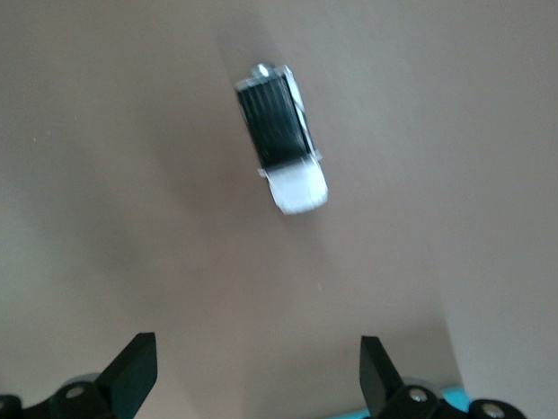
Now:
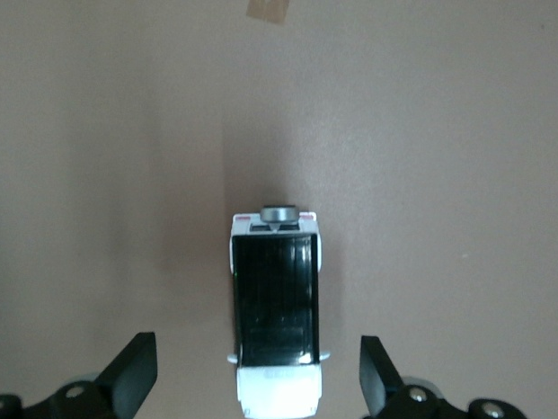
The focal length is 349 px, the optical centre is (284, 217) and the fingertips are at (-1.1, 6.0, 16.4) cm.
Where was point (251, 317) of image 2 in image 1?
[262, 138]
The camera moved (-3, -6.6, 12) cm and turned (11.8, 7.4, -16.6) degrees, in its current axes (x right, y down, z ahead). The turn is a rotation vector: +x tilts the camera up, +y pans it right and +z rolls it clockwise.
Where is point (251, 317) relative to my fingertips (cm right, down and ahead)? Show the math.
In image 1: (262, 138)
Lens distortion: small
With the camera's turn undone = (262, 138) rotated by (-11.8, -7.4, 16.6) degrees = (231, 200)
Disparity in y = 200 - 317 = -117 px
Pixels from centre = 200 - 217 = -17 px
Depth = (focal length * move down - pixels from centre * move ahead) / disparity = (349 * (-6.6) - (-17) * 12) / (-117) = (-2303.4 - (-204)) / (-117) = -2099.4 / (-117) = 17.9 cm
Right of the camera = (x - centre x) * depth / focal length = (251 - 284) * 17.9 / 349 = -1.7 cm
Down from the camera = (y - centre y) * depth / focal length = (317 - 217) * 17.9 / 349 = 5.1 cm
Offset = (right, down, depth) - fingertips = (-1.7, 5.1, 17.9) - (-1.1, 6.0, 16.4) = (-0.6, -0.9, 1.5) cm
Would closing now pinch that exact spot? no
